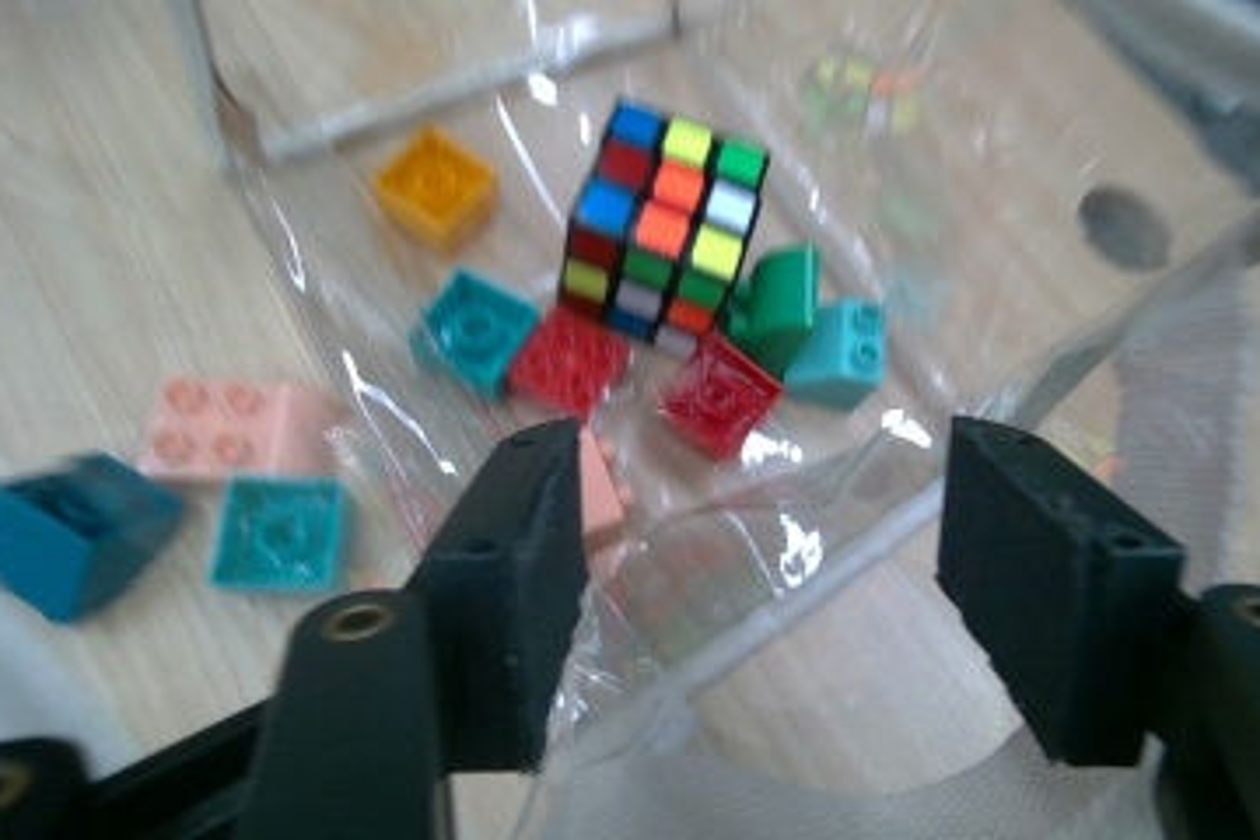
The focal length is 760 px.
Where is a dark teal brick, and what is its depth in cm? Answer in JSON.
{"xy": [68, 530], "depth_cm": 19.7}
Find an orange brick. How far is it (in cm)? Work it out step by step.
Pixel: (435, 180)
Edge pixels: (394, 154), (477, 225)
Size in the image = √((477 - 394)² + (225 - 154)²) = 109 px
Physical size ≈ 3.6 cm
Depth = focal length · physical size / size in the image = 760 · 3.6 / 109 = 25.1 cm
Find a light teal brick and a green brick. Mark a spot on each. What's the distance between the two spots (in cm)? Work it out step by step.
Light teal brick: pixel (281, 533), depth ≈ 21.9 cm
Green brick: pixel (775, 292), depth ≈ 25.6 cm
Difference in the image plane ≈ 16.5 cm
Depth difference = 25.6 - 21.9 = 3.7 cm
Distance = √(difference in the image plane² + depth difference²) = √(16.5² + 3.7²) = 16.9 cm
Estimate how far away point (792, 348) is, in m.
0.262
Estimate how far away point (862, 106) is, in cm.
35.2
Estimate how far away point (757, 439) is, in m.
0.281
